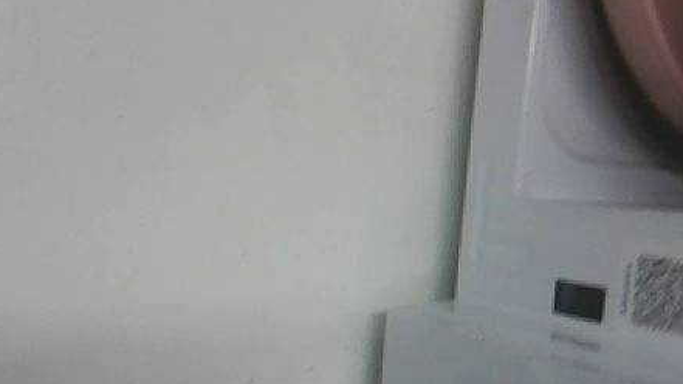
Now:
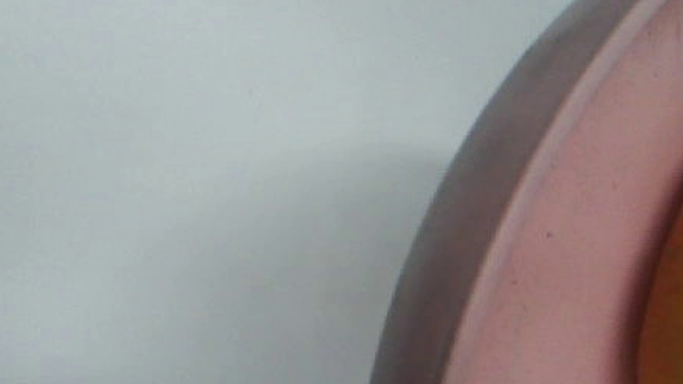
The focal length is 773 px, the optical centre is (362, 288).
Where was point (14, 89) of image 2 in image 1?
out of view
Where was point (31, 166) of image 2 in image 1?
out of view
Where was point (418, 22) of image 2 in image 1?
out of view
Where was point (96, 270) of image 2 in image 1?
out of view
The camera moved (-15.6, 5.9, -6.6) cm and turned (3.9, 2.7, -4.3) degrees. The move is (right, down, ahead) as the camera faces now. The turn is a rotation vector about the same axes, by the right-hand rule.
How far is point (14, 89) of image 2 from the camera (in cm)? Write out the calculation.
Same point in image 1: out of view, so can't triangulate
Depth ≈ 21.3 cm
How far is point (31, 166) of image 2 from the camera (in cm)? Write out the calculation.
Same point in image 1: out of view, so can't triangulate
Depth ≈ 21.8 cm
